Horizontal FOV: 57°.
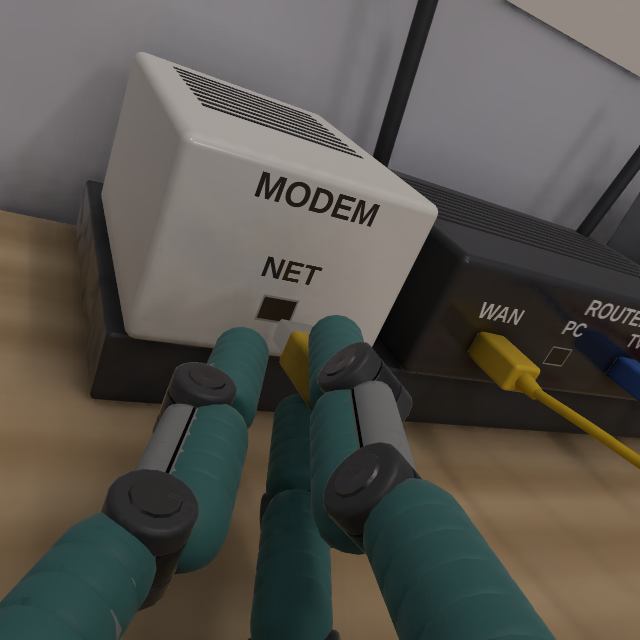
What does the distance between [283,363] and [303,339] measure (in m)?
0.011

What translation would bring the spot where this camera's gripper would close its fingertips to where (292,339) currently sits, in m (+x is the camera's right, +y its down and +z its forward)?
(0.000, -0.013, 0.019)

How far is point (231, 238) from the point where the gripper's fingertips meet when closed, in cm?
5.8

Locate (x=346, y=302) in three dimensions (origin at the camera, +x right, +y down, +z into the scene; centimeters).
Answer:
(1.0, -0.7, 22.7)

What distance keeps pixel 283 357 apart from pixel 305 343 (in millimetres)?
11

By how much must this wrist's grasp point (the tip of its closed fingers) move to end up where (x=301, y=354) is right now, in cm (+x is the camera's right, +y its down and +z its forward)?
(0.3, -0.8, 1.3)

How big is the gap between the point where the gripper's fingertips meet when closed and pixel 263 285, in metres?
0.055

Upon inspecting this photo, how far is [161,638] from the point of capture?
150 millimetres

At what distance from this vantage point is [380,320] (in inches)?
9.40

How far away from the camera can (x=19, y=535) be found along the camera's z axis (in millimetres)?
160

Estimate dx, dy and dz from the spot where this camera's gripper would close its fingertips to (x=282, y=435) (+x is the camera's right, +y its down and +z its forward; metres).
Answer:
(-0.002, 0.012, -0.005)

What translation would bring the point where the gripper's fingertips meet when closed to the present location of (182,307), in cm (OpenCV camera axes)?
(-3.9, -2.3, 3.7)

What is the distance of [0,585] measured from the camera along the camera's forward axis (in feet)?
0.480

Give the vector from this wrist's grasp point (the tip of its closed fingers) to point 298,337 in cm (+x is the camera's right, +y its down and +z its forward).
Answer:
(0.1, -1.3, 1.8)

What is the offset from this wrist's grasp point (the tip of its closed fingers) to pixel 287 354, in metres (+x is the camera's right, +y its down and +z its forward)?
(-0.002, -0.008, 0.020)

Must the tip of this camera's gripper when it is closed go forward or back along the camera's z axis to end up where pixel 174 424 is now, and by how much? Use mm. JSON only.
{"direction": "back", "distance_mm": 46}

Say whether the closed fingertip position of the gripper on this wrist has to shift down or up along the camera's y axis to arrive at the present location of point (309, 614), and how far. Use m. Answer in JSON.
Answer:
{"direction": "down", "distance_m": 0.035}

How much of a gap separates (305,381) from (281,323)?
0.098ft

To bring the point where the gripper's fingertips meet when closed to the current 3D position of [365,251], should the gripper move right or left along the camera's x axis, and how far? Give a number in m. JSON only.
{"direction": "right", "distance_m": 0.025}

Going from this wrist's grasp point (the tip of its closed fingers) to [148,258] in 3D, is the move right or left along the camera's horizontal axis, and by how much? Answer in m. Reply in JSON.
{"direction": "left", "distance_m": 0.047}
